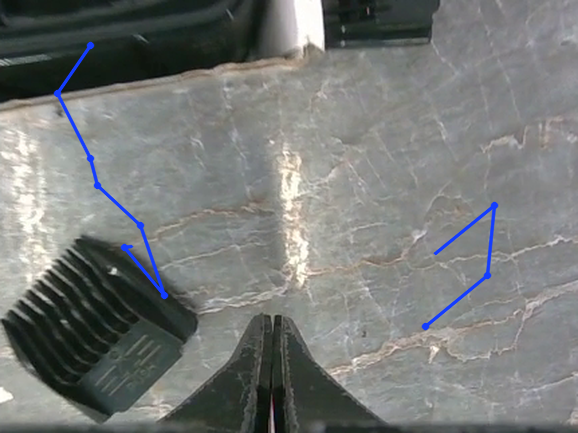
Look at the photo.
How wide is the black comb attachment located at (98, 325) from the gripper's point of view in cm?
5.1

